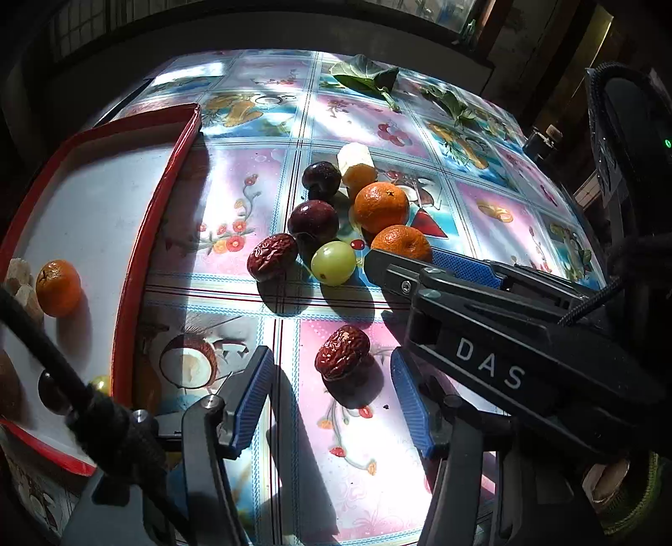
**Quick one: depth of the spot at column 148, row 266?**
around 133 millimetres

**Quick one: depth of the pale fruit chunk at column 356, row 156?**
around 172 millimetres

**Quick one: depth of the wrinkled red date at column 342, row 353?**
around 115 millimetres

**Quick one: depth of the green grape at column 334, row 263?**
around 135 millimetres

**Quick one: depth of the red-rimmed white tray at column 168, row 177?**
around 134 millimetres

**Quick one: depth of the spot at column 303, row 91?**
around 272 millimetres

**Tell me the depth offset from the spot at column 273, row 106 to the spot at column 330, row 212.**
around -94 millimetres

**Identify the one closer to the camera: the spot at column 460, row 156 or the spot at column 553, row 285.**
the spot at column 553, row 285

